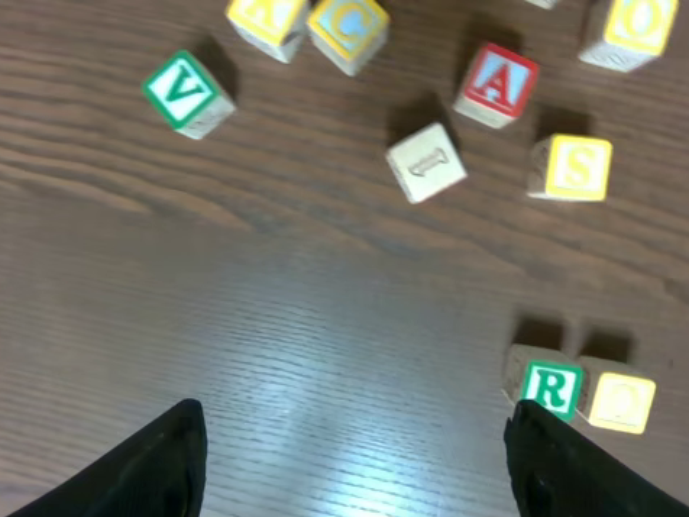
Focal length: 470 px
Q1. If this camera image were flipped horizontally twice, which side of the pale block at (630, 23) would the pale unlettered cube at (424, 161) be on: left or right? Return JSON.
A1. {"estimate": "left"}

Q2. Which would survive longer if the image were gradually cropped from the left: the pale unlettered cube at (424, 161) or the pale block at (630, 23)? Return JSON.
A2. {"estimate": "the pale block"}

